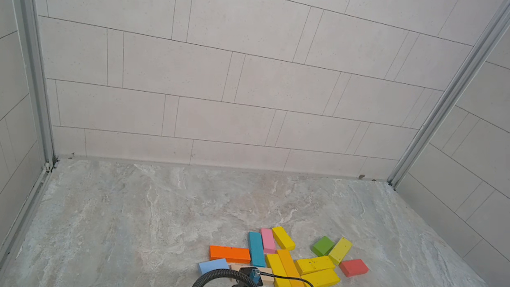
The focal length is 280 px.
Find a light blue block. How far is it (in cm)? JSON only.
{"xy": [256, 239], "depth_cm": 63.2}
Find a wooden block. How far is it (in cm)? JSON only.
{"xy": [283, 239], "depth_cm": 64.6}
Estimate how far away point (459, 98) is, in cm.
84.9
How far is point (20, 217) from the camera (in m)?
0.58
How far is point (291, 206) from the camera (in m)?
0.76
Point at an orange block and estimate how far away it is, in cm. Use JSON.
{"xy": [234, 254], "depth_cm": 58.4}
